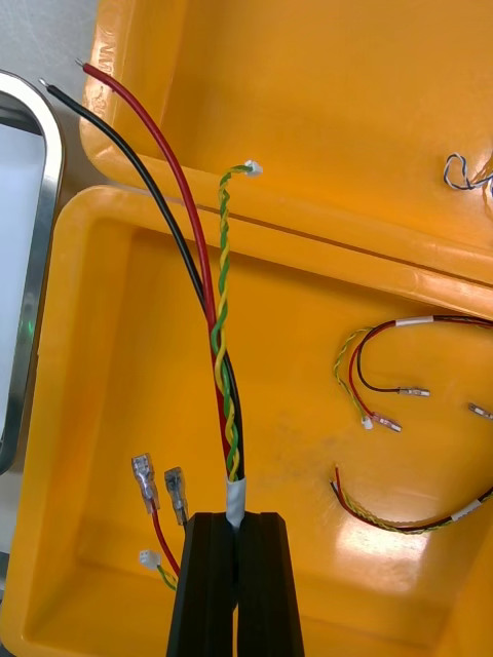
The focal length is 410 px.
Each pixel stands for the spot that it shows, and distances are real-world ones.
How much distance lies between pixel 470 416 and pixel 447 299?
0.407 feet

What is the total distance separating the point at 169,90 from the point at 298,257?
133 millimetres

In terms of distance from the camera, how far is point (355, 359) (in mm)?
269

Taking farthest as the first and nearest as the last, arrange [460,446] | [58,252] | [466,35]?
[460,446]
[466,35]
[58,252]

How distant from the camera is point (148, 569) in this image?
1.048 ft

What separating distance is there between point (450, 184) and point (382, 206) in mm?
42

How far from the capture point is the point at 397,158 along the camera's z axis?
0.788 ft

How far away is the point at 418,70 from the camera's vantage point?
0.228 meters

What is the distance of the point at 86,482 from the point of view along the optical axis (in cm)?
30.1

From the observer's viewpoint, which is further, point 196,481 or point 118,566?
point 118,566

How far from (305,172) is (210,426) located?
0.179 m

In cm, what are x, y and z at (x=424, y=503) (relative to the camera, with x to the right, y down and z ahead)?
(13.6, 12.8, 29.3)

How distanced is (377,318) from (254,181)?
117mm

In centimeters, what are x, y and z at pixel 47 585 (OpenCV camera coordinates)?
(-13.0, 17.6, 27.4)

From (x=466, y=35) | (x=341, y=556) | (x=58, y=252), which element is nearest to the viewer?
(x=58, y=252)

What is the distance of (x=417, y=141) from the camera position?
0.237 m

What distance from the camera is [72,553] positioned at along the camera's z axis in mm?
310

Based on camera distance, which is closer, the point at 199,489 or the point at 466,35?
the point at 466,35

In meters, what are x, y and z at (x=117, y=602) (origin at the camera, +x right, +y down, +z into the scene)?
(-0.090, 0.205, 0.300)

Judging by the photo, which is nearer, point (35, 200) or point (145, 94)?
point (145, 94)

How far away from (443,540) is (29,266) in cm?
34.4

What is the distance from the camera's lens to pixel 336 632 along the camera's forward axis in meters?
0.320

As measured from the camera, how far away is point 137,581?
31.7 centimetres
